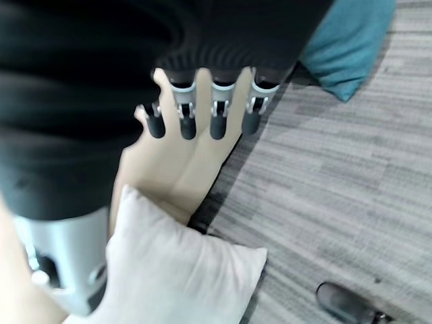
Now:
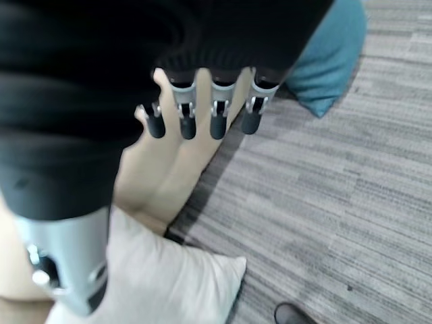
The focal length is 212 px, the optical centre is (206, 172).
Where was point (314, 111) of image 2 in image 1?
[338, 95]
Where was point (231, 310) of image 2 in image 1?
[252, 300]
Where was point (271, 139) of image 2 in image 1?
[292, 128]
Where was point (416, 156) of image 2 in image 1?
out of view
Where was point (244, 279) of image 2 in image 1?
[264, 270]
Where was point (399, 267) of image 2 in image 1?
out of view
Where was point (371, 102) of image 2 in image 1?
[403, 81]
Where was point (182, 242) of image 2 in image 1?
[205, 232]
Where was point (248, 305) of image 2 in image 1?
[269, 295]
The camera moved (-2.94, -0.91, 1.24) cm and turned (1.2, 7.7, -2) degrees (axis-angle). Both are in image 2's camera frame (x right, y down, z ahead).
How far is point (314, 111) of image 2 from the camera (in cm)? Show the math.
Same point in image 1: (338, 95)
Lens distortion: small
Without the rotation = (338, 95) rotated by (-1.2, -7.7, 2) degrees = (303, 109)
Parallax in x = 303 - 314 = -11 px
Pixels from centre = 303 - 206 = 97 px
Depth = (focal length * move right - pixels from centre * move ahead) / parallax = (212 * (-2.94) - 97 * 1.24) / (-11) = (-623.28 - 120.28) / (-11) = -743.56 / (-11) = 67.6 cm
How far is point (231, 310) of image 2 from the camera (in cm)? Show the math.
Same point in image 1: (252, 300)
Lens distortion: small
Without the rotation = (252, 300) rotated by (-1.2, -7.7, 2) degrees = (219, 305)
Parallax in x = 219 - 231 = -12 px
Pixels from centre = 219 - 206 = 13 px
Depth = (focal length * move right - pixels from centre * move ahead) / parallax = (212 * (-2.94) - 13 * 1.24) / (-12) = (-623.28 - 16.12) / (-12) = -639.4 / (-12) = 53.3 cm
